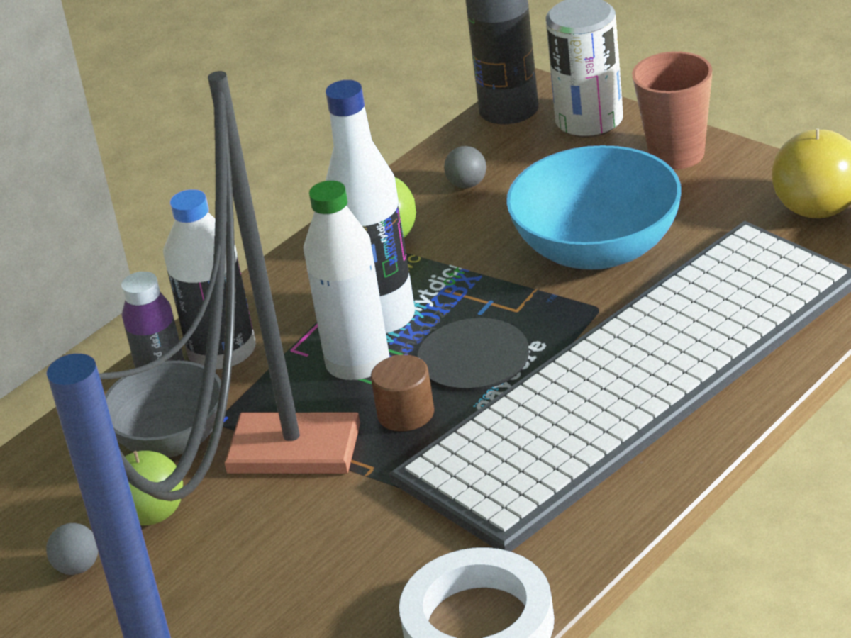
Measure the keyboard at <622, 385> to the bowl at <594, 205>, straight line. I need it in feet. A rough figure will do. Answer: 1 ft.
From where this photo was taken, how far away is the bottle at <370, 198> (feet)? A rough figure will do. Answer: 6 ft.
How far back from the lens is the keyboard at <622, 385> (feet)? A rough figure will do. Answer: 6 ft.
What depth would a depth sensor at the camera report for the bowl at <594, 205> (feet)? A rough figure will do. Answer: 6 ft.
